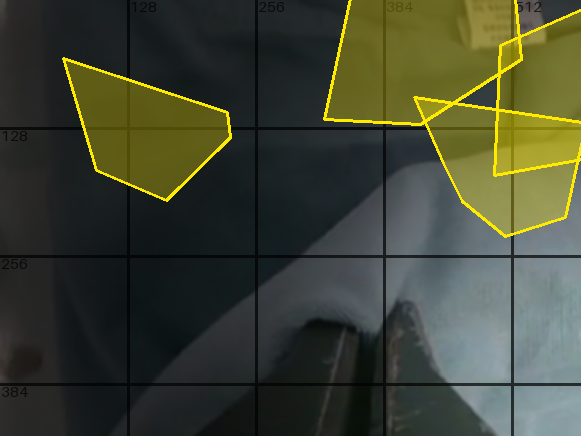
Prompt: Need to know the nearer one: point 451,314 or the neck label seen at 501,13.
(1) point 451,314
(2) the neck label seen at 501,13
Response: 1

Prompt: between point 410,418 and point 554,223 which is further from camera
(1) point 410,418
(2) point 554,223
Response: 2

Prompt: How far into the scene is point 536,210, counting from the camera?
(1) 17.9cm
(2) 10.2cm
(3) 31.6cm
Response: 1

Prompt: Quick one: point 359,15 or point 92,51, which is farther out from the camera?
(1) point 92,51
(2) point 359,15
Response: 2

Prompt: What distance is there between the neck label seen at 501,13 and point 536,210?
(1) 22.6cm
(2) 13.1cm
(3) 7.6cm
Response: 3

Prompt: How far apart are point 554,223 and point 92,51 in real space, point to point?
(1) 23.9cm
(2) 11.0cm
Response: 2

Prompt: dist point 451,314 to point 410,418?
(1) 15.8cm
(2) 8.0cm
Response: 2

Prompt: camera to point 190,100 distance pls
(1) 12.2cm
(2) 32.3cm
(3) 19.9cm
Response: 3

